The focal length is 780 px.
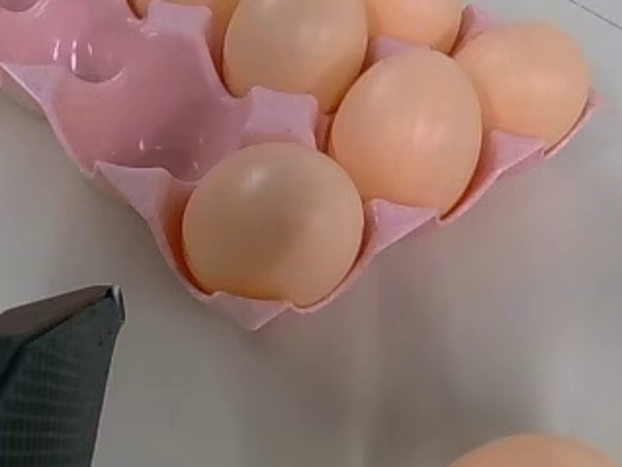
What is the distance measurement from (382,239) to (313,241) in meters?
0.023

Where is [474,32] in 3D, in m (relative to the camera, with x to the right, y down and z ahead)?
(0.051, -0.063, 0.243)

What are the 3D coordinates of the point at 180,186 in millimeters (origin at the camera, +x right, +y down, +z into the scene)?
(-31, -11, 189)

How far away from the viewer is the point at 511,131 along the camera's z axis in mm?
211

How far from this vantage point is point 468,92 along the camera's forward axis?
0.197 m

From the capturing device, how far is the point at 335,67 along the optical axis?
20.8cm

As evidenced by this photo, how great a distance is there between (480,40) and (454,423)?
0.110 metres

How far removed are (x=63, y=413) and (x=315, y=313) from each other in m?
0.123

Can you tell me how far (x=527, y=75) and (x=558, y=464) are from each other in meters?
0.117

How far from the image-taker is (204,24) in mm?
223

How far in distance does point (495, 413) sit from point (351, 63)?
0.100m

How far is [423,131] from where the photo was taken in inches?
7.32

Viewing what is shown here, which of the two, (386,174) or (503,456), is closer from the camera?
(503,456)

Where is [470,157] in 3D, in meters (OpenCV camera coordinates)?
(0.040, -0.019, 0.193)

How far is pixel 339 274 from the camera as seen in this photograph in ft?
0.573

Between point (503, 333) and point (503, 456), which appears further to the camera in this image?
point (503, 333)

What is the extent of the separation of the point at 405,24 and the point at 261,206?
0.088 metres

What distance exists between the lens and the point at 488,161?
0.206 metres

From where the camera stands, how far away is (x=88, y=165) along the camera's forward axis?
20.5 centimetres

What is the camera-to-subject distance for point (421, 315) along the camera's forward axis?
0.199 m
